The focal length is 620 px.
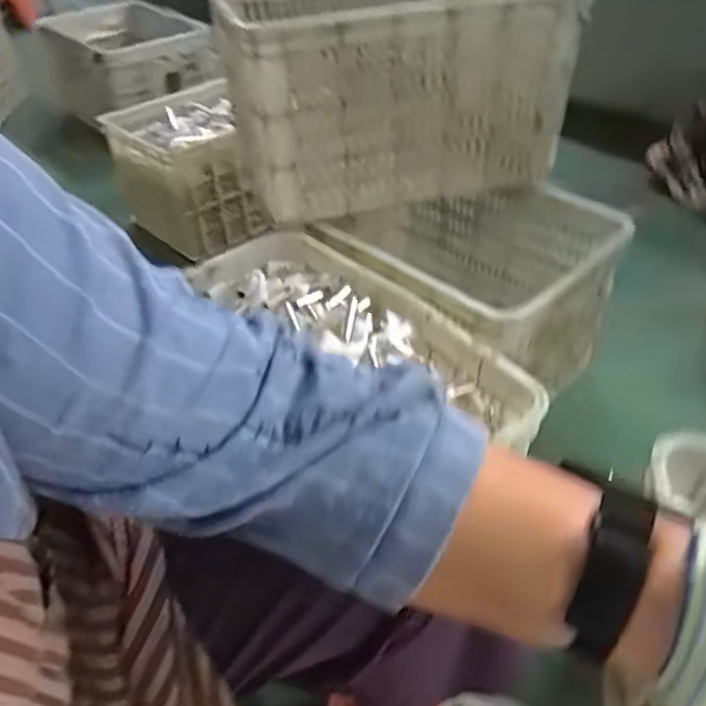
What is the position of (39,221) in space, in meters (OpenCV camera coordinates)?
(-0.111, -0.046, 0.223)

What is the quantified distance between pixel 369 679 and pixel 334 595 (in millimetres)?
234

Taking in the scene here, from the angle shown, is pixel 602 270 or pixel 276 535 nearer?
pixel 276 535

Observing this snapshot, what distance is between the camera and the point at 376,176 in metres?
1.001

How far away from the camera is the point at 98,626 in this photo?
0.370m

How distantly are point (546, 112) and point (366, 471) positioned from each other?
88.0 centimetres

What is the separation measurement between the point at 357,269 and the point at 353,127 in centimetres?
22.7

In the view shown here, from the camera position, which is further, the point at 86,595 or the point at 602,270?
the point at 602,270

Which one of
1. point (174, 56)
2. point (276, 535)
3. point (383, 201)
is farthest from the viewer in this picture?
point (174, 56)

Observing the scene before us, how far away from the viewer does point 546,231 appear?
107.2cm

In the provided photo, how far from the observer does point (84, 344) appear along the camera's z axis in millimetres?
233

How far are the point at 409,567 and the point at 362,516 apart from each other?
0.032m

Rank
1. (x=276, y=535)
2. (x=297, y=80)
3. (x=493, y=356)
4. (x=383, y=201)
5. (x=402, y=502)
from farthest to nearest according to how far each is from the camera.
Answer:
1. (x=383, y=201)
2. (x=297, y=80)
3. (x=493, y=356)
4. (x=276, y=535)
5. (x=402, y=502)

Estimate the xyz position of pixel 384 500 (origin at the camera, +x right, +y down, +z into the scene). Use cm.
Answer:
(1.4, 6.8, 27.9)

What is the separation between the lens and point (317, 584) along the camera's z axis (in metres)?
0.378

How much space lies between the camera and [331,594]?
0.374 metres

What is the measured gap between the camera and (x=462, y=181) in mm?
1067

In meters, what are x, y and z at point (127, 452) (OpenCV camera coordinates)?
(-0.096, 0.043, 0.262)

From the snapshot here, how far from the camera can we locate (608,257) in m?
0.932

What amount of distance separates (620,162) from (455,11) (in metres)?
1.007

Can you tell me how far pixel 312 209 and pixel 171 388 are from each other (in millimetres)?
776

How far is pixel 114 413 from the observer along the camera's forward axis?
24.8cm

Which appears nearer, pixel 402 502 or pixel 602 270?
pixel 402 502
